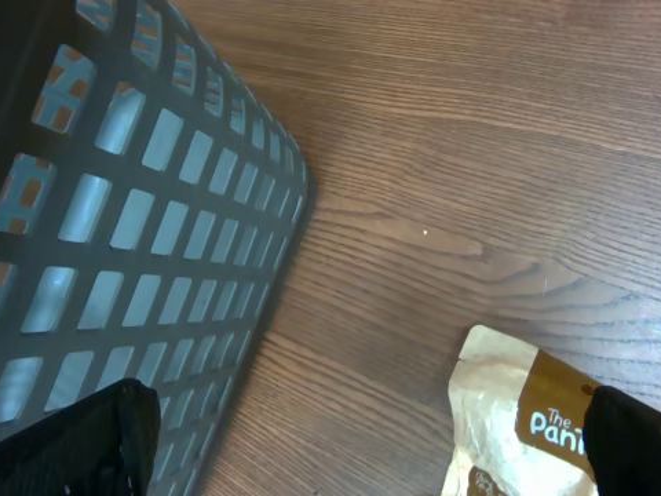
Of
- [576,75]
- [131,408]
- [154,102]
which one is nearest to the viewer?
[131,408]

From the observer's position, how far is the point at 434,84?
1.146 feet

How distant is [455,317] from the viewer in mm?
316

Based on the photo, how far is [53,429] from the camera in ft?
0.241

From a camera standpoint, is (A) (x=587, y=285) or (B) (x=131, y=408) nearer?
(B) (x=131, y=408)

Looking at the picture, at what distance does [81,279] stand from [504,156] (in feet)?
0.900

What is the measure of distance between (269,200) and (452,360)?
0.168 meters

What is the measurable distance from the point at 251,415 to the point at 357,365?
10.2 centimetres

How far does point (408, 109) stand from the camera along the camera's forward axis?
1.165 ft

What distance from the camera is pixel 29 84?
5.49 inches

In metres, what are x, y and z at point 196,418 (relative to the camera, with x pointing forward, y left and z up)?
(0.308, 0.090, -0.114)

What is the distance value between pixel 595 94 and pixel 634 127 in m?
0.035

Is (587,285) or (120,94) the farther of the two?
(587,285)

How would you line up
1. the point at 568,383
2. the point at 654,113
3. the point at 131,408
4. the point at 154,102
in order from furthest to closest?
the point at 654,113 > the point at 568,383 > the point at 154,102 > the point at 131,408

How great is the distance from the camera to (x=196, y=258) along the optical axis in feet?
0.802

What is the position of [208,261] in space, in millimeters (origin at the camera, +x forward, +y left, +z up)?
(256, 67, -7)

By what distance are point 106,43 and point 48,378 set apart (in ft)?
0.422

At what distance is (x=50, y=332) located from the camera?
0.178 metres

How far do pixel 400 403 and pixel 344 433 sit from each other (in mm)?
50

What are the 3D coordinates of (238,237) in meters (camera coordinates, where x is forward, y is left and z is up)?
(0.276, 0.055, 0.006)

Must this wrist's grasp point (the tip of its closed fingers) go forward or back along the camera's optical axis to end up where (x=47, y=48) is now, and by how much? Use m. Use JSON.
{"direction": "forward", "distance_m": 0.046}

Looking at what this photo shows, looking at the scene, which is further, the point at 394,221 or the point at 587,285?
the point at 394,221

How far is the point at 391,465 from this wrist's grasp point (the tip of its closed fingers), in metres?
0.258

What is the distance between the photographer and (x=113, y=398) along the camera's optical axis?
0.087 meters

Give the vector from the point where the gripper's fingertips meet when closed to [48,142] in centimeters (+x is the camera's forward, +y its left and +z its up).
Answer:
(5.6, 9.7, 6.8)

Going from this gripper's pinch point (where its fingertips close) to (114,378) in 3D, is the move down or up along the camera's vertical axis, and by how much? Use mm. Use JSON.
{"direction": "down", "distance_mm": 28}

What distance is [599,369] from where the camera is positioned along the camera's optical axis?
0.273 meters
